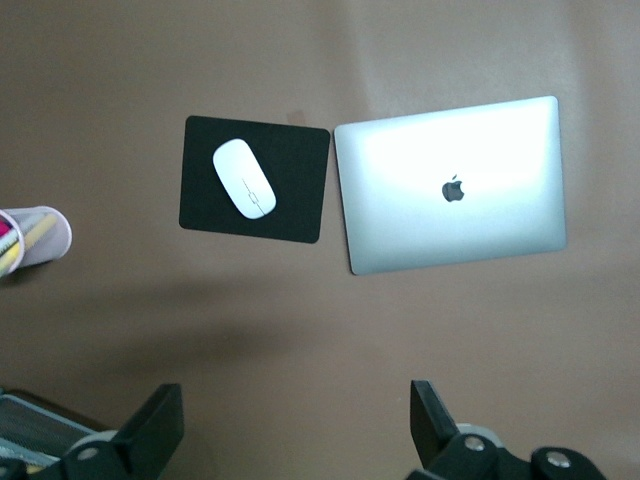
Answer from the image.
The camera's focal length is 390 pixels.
Please, the length of the silver laptop? Tell me briefly.
close to 30.3 centimetres
Confirm or deny: the silver laptop is wider than 13 centimetres. Answer yes or no.
yes
Estimate the camera's range to the silver laptop. Tell me briefly.
Around 53.5 centimetres.
